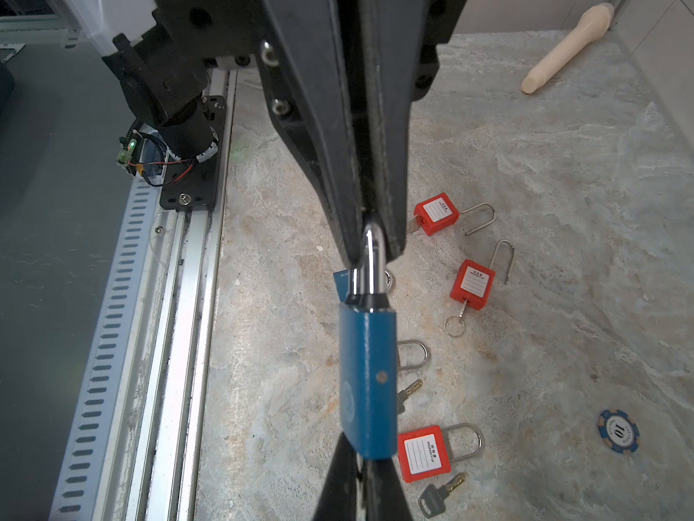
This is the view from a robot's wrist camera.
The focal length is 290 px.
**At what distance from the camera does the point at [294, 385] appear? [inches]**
12.5 inches

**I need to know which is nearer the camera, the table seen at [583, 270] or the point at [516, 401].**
The point at [516, 401]

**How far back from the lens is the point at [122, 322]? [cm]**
34.4 centimetres

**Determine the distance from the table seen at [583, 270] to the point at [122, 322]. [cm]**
57.3 centimetres

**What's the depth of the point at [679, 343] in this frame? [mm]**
332 millimetres

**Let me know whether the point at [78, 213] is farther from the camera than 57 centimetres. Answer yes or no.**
No

